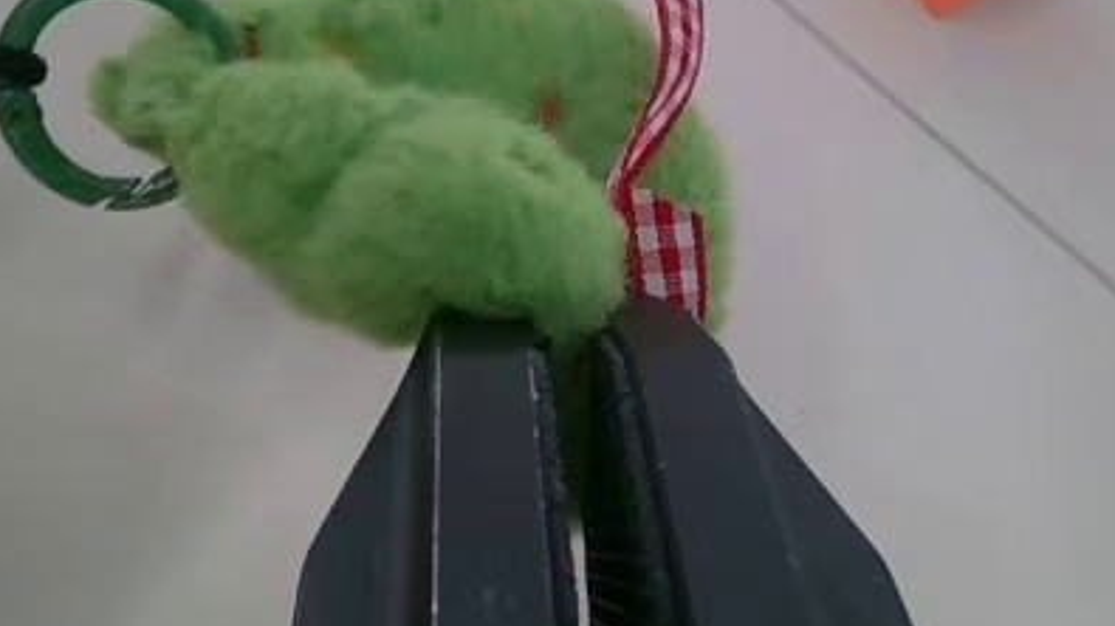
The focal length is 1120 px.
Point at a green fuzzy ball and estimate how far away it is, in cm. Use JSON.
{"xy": [407, 150], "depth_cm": 8.9}
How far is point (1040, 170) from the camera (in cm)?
31.2
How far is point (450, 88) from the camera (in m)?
0.110
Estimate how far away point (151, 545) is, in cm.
14.0
